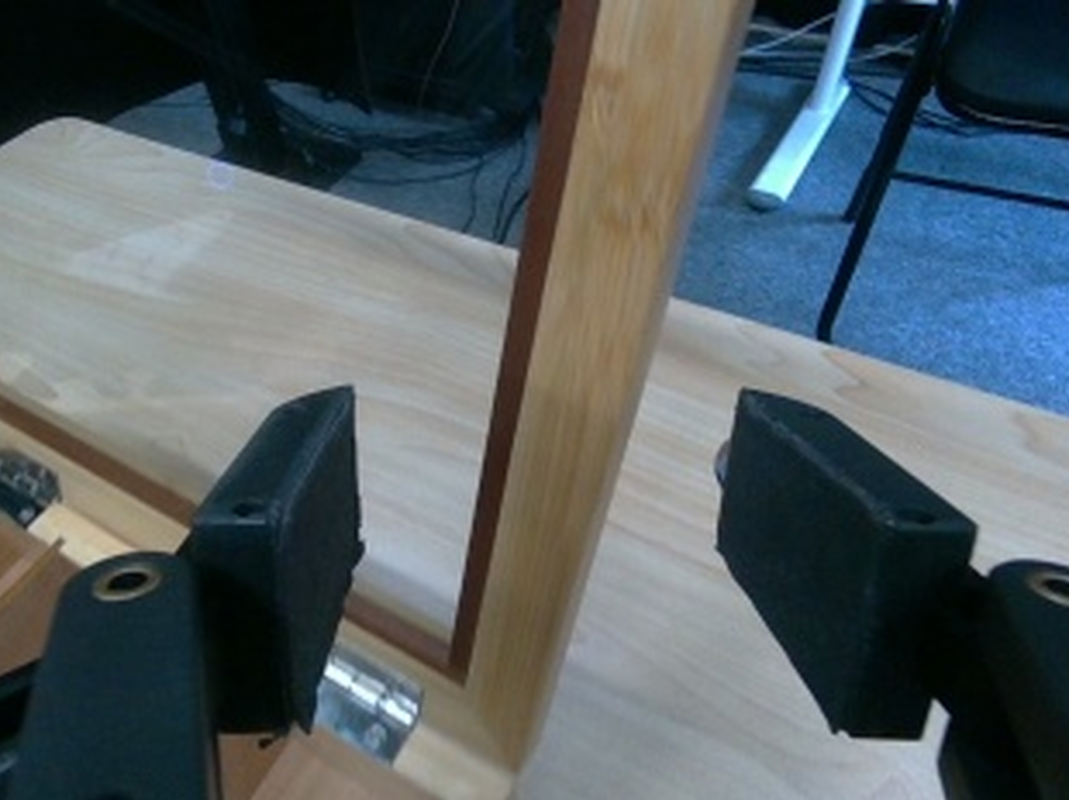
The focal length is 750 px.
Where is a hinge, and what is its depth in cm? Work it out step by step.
Pixel: (367, 708)
Edges: (347, 739), (385, 669)
Size in the image = sqrt((385 - 347)**2 + (739 - 669)**2) = 80 px
Real size ~ 1.9 cm
Depth = focal length * real size / size in the image = 750 * 1.9 / 80 = 17.8 cm
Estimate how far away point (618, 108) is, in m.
0.113
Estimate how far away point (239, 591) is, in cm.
7.2
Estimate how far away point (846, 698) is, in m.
0.076
